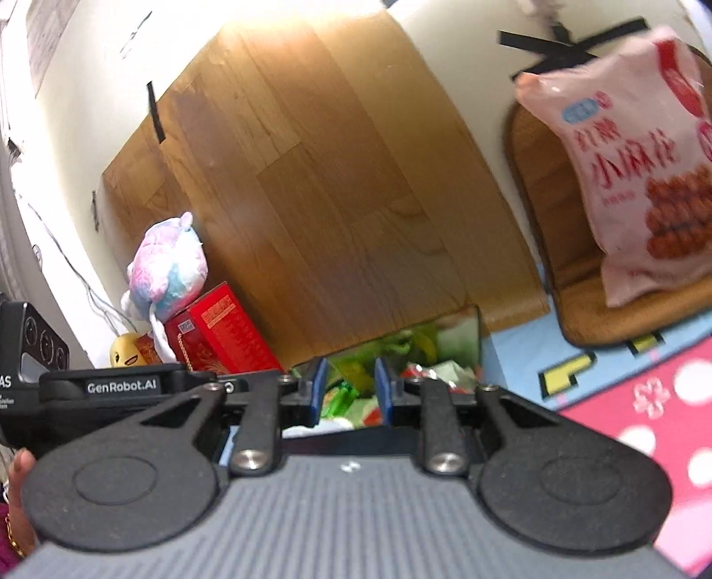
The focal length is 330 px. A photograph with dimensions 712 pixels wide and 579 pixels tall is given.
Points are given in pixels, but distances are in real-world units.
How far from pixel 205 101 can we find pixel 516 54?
16.75 inches

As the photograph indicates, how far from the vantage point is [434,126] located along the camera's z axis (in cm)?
32.1

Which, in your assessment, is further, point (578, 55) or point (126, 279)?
point (126, 279)

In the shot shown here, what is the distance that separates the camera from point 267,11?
319mm

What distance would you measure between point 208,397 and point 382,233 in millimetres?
347

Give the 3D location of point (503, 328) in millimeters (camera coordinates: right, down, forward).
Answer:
(185, 51, 365)

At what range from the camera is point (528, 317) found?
0.35 meters

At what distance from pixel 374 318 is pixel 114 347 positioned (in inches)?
20.13

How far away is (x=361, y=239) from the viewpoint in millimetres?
420

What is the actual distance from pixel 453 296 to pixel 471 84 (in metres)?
0.27

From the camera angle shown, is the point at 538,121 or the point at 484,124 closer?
the point at 538,121

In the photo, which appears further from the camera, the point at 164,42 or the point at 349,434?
the point at 164,42

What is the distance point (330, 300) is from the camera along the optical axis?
481mm

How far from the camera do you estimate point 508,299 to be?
38.3 cm

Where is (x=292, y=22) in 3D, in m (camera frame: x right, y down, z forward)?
(-0.071, -0.332, 0.318)

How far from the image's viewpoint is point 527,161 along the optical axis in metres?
0.31

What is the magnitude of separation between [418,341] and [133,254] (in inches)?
24.97

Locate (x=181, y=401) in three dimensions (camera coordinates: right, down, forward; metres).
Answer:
(-0.045, 0.031, 0.078)

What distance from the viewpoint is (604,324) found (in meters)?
0.24

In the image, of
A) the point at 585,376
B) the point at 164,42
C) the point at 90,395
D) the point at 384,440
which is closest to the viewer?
the point at 90,395

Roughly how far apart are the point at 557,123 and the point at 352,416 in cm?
32.2

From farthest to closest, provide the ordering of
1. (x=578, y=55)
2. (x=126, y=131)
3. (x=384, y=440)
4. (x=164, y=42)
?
(x=126, y=131)
(x=164, y=42)
(x=578, y=55)
(x=384, y=440)

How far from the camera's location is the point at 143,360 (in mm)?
531
